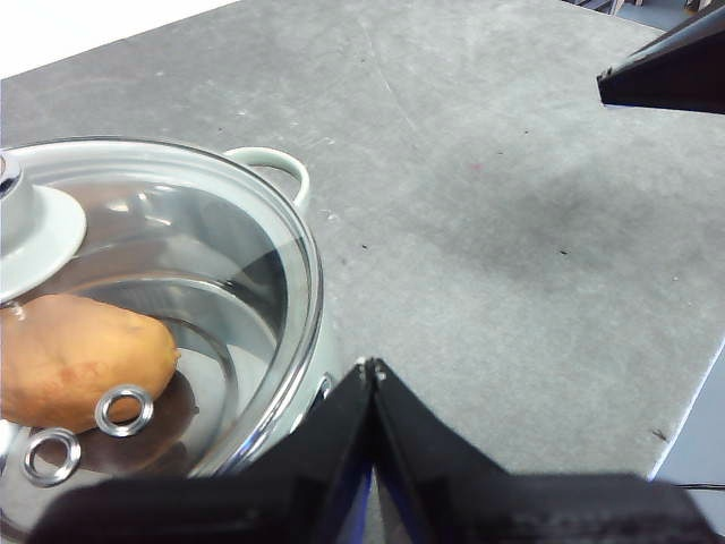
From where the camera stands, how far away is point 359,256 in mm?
417

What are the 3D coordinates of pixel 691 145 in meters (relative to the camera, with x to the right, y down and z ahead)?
(0.323, -0.128, 0.520)

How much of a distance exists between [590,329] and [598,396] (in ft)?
0.18

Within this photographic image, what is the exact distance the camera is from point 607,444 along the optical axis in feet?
1.02

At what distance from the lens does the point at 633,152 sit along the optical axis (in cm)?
51.3

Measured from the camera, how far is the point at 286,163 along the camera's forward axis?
30.5cm

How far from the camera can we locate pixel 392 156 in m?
0.51

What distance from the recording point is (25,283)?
0.17 m

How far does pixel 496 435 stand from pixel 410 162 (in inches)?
11.13

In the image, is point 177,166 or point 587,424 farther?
point 587,424

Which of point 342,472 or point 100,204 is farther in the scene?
point 100,204

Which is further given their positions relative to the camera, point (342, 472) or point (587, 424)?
point (587, 424)

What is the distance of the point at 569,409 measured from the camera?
32.6 cm

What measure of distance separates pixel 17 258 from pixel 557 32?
72.2cm

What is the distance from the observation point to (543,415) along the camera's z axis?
32.3 centimetres

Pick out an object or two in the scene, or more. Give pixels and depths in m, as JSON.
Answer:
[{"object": "potato", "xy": [79, 356], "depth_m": 0.210}, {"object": "lid", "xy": [227, 261], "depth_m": 0.282}]

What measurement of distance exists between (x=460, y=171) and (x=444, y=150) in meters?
0.04

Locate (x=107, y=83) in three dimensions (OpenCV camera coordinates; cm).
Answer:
(-30.6, -22.0, 59.9)
